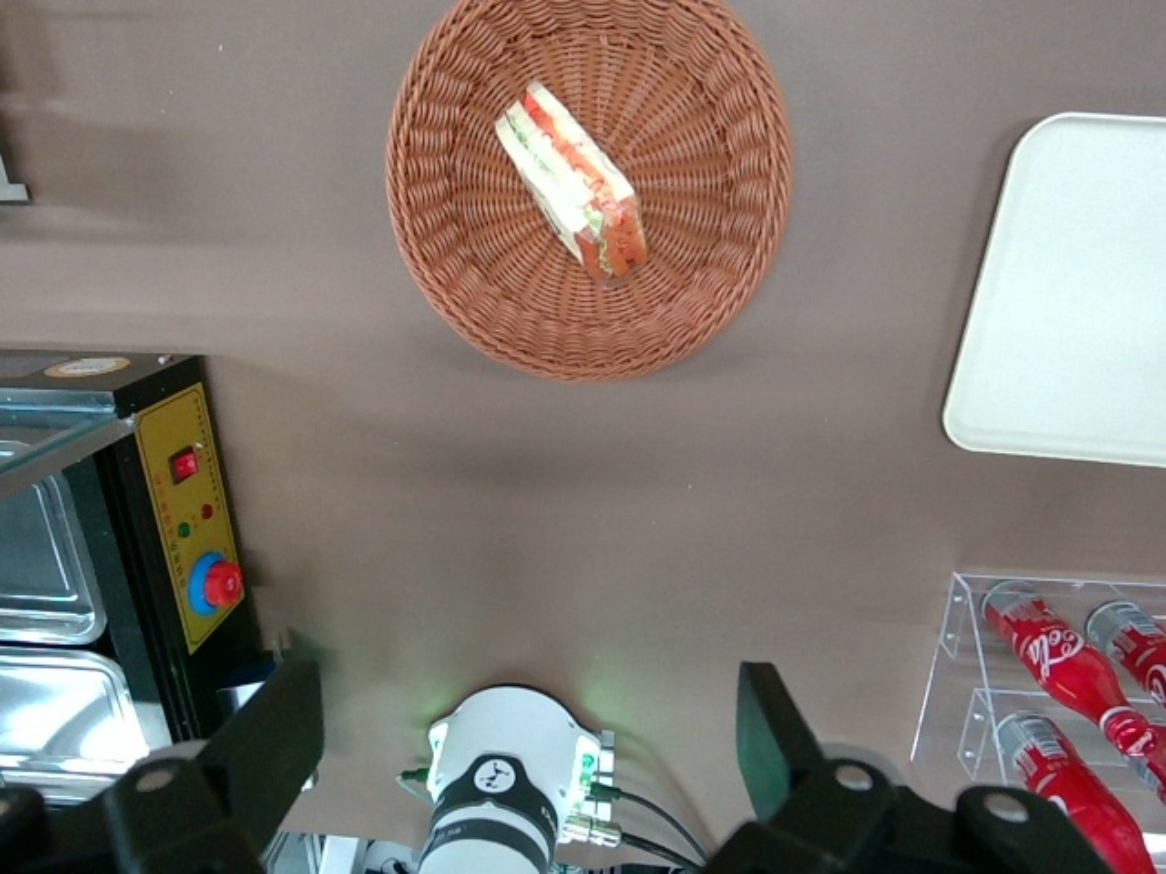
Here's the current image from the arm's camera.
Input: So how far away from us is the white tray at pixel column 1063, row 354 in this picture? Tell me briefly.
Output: 22.8 inches, roughly.
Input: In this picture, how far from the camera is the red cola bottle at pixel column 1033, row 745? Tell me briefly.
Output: Close to 23.2 inches.
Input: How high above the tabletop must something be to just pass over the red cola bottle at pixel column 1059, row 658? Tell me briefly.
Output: Its top is 7.1 inches up.
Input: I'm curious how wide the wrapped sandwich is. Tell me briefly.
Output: Approximately 2.2 inches.
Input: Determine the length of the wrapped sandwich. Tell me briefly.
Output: Around 5.8 inches long.
